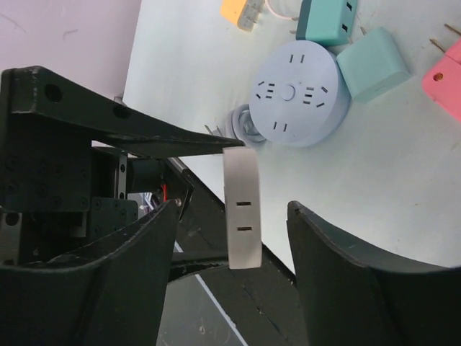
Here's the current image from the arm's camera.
Q1. Suppose the gripper picks items starting from the bottom of the frame and working up. Which of the two-tone teal plug seen at (325, 23) or the pink adapter seen at (442, 79) does it pick first?
A1. the pink adapter

Q2. If the two-tone teal plug seen at (325, 23) is the target, which direction of camera turn would worsen the aim, right or left?
A2. left

Q3. Sweeping the two-tone teal plug seen at (325, 23) away from the pink adapter seen at (442, 79) means moving it which way in the image, left or right?
A3. left

